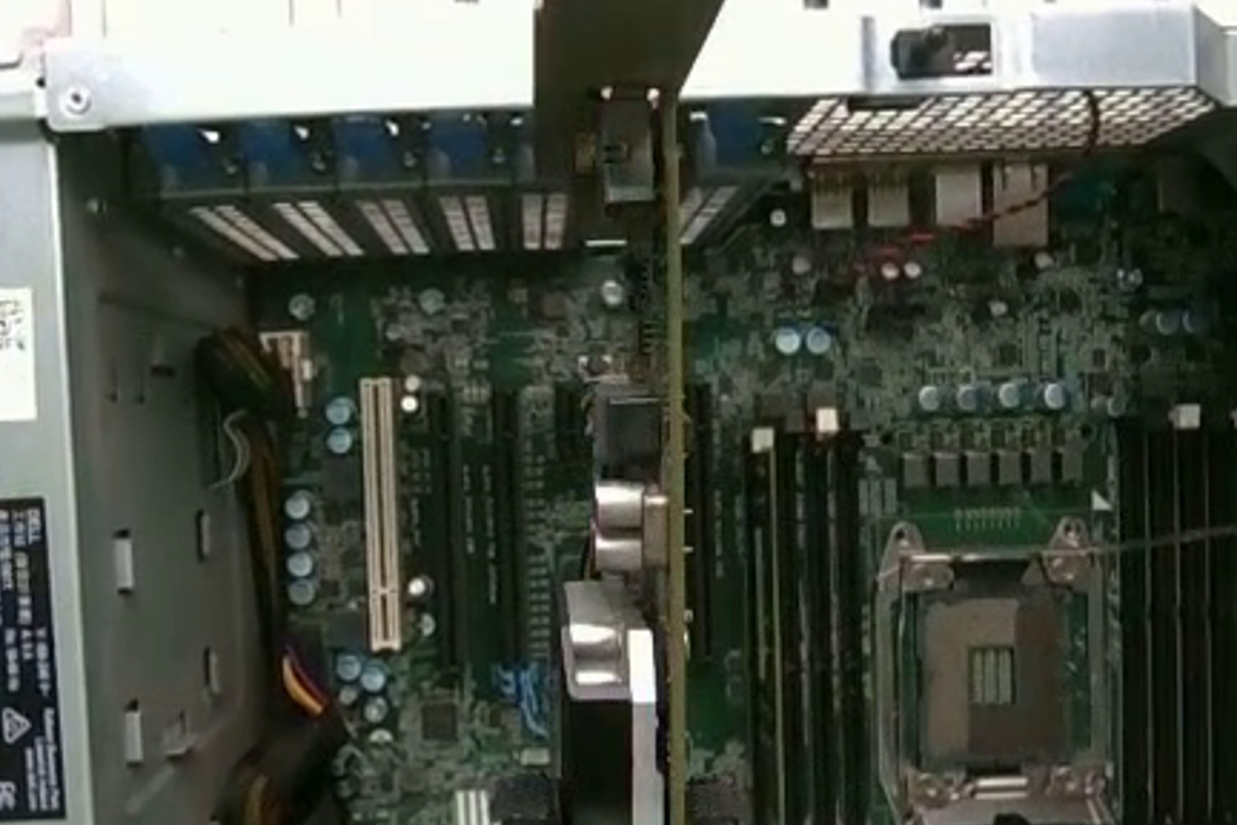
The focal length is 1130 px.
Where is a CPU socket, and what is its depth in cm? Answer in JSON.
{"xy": [992, 660], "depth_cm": 37.0}
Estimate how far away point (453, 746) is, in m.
0.369
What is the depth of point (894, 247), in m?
0.361
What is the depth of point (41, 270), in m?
0.219
